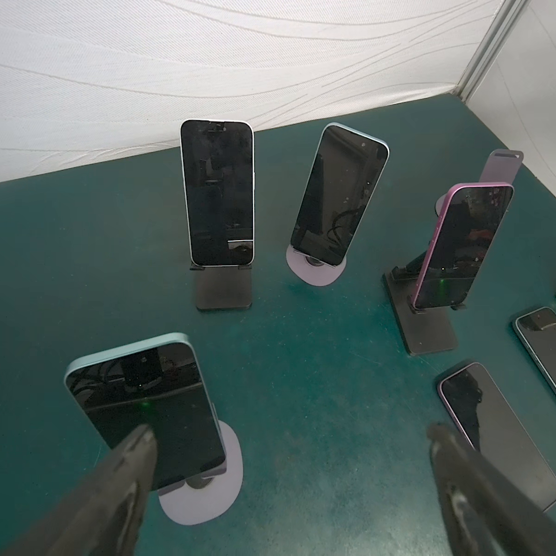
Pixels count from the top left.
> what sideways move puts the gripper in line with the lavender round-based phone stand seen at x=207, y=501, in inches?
3.1 in to the left, roughly.
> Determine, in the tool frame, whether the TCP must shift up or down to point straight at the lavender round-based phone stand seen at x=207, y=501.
Shift down.
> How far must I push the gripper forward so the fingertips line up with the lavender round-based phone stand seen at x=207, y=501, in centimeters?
Still 11.5 cm.
